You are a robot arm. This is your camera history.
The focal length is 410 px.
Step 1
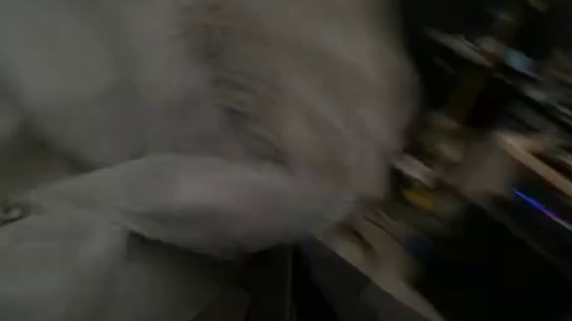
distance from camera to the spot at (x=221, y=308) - 6 cm.
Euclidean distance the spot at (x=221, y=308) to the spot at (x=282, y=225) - 3 cm.
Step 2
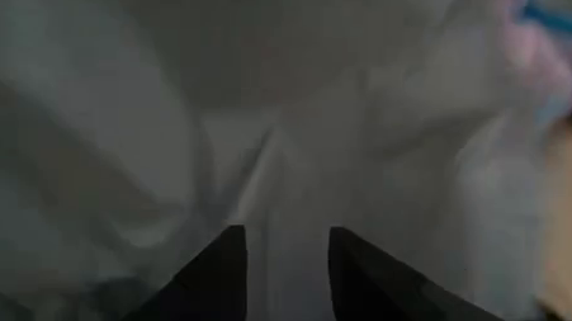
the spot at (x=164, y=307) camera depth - 6 cm.
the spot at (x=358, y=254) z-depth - 9 cm.
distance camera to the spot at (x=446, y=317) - 6 cm.
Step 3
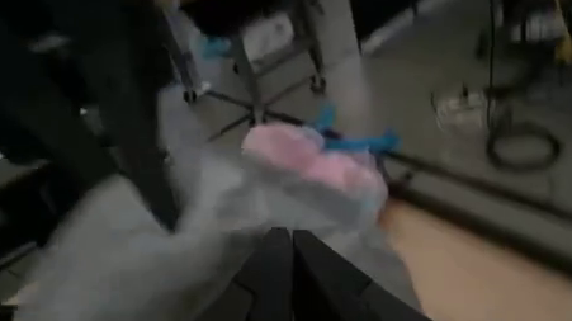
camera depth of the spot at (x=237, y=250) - 12 cm.
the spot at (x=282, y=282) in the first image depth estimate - 7 cm.
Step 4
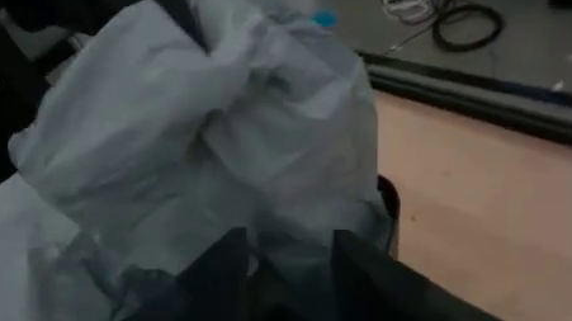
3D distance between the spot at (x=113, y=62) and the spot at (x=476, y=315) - 11 cm.
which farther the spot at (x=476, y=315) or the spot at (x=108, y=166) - The spot at (x=108, y=166).
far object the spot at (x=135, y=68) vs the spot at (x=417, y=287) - The spot at (x=135, y=68).
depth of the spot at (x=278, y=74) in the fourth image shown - 13 cm.
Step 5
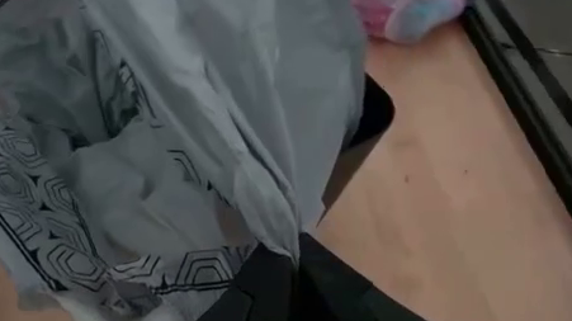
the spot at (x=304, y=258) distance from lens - 8 cm.
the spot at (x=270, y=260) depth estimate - 8 cm.
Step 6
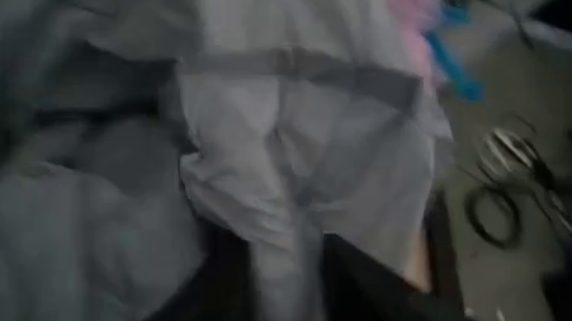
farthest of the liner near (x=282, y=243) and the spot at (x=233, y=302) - The liner near (x=282, y=243).
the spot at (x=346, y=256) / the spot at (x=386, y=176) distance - 5 cm.
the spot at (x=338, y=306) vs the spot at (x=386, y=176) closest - The spot at (x=338, y=306).
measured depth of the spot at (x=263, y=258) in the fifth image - 8 cm.
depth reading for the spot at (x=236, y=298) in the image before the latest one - 7 cm.
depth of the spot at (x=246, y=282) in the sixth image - 9 cm.
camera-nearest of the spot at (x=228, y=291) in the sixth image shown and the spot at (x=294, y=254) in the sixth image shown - The spot at (x=228, y=291) in the sixth image shown.
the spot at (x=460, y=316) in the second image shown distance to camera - 6 cm.
